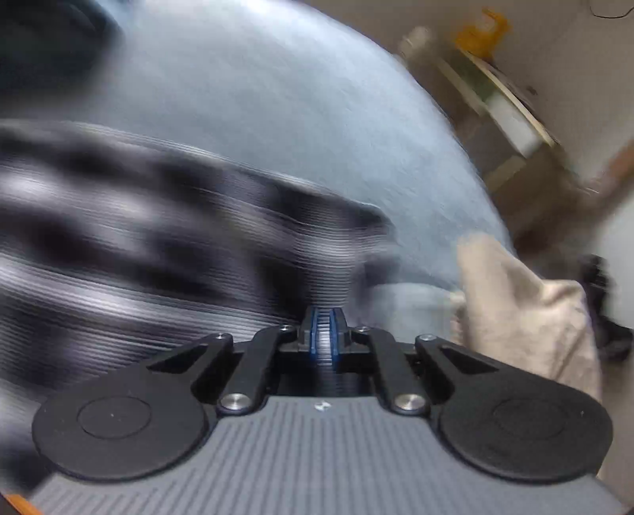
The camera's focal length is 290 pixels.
If I'm looking through this camera, how far away is the point at (x=266, y=388)? Use cm.
6.8

If I'm looking through this camera, how far away is the point at (x=204, y=366)? Use cm.
7.2

If I'm looking through this camera, how far away is the point at (x=253, y=468)? Use cm.
4.2

If I'm looking through this camera, how far away is the point at (x=226, y=348)? Use cm.
8.5

If I'm looking through this camera, how far away is the point at (x=360, y=462)? Use cm.
4.4

If I'm looking through this camera, how far away is the point at (x=256, y=393)? Use cm.
6.3

What's the length of the vector from the point at (x=250, y=391) to the point at (x=360, y=462)? Use cm.
3.1

From where this photo was taken, how far away is the point at (x=250, y=391)? Use cm.
6.4

